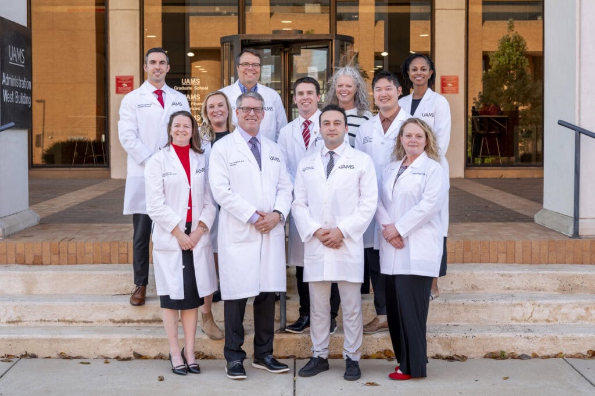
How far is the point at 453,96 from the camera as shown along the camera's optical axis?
14375 mm

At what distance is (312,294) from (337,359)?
2.38 feet

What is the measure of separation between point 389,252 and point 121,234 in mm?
3127

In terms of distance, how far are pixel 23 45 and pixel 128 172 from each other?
2643 millimetres

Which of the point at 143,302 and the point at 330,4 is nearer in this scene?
the point at 143,302

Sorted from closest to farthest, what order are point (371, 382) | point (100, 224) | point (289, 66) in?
point (371, 382)
point (100, 224)
point (289, 66)

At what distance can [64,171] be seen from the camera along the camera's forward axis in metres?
14.6

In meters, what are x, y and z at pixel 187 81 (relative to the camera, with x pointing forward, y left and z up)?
(14.55, 2.07, 2.20)

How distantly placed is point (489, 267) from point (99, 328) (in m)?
3.36

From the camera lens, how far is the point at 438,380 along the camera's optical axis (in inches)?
213

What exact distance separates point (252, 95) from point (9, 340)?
2712 mm

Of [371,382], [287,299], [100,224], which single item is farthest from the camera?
[100,224]

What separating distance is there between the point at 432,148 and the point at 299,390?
192cm

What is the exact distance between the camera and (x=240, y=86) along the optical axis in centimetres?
633

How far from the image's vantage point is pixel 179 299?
216 inches

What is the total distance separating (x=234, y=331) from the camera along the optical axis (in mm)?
5516

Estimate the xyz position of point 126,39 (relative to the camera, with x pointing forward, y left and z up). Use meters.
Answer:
(14.41, 3.21, 2.96)

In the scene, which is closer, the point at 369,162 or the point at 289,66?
the point at 369,162

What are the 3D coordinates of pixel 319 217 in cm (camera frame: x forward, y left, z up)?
(545, -16, -14)

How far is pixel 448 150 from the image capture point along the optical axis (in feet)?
47.3

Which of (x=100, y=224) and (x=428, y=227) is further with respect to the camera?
(x=100, y=224)

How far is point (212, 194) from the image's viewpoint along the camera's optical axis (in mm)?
5535

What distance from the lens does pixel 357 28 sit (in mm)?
14547
